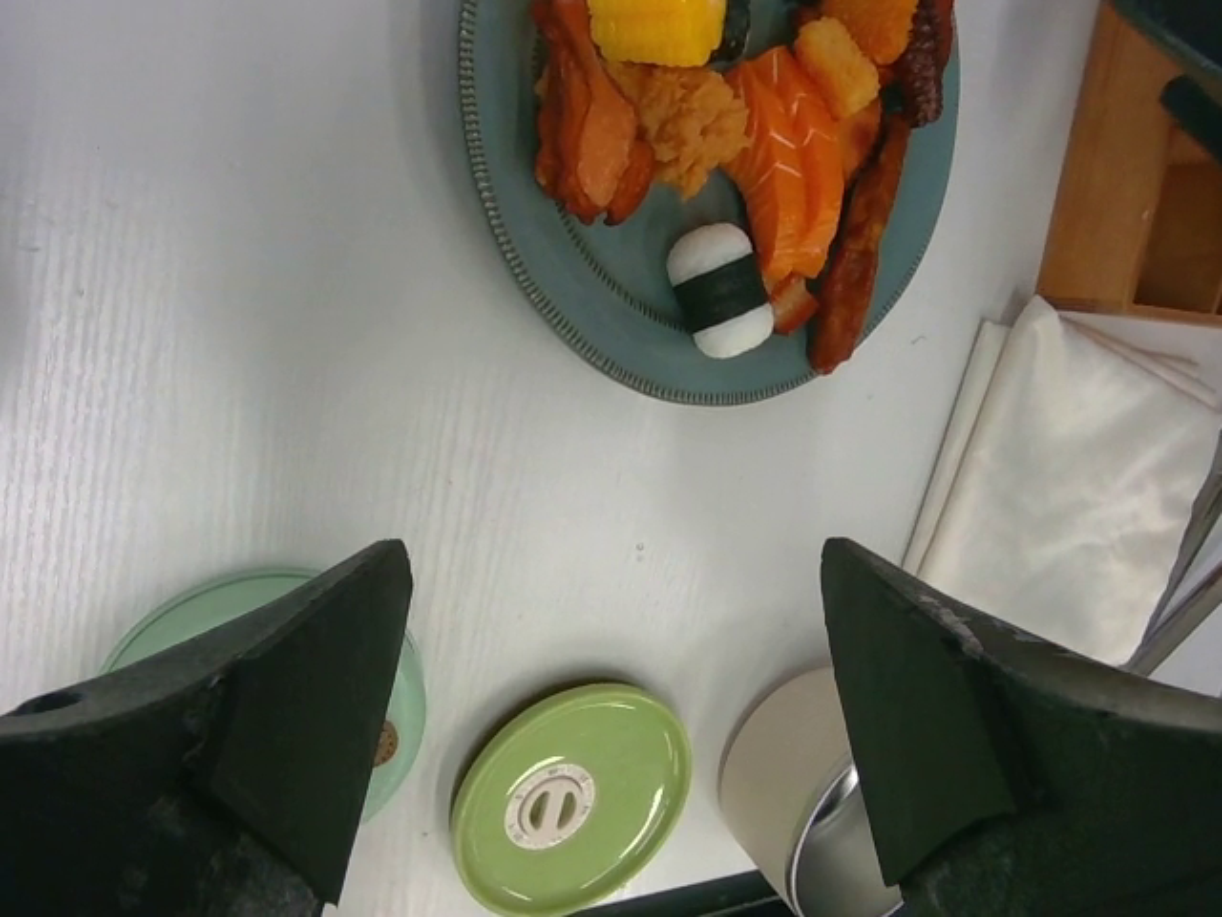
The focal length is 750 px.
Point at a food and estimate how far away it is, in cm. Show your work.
Location: (711, 266)
Edge pixels: (700, 230), (741, 353)
Apparent span = √((741 − 700)² + (353 − 230)²) = 130 px
Real span ≈ 4.7 cm
Distance from the camera = focal length × real span ÷ apparent span = 750 × 4.7 ÷ 130 = 27.1 cm
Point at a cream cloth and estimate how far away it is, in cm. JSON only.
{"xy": [1066, 482], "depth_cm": 43.4}
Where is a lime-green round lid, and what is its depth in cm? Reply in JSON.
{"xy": [575, 793], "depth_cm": 32.9}
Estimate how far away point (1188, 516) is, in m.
0.48
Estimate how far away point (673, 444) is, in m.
0.32
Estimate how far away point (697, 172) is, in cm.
25.4
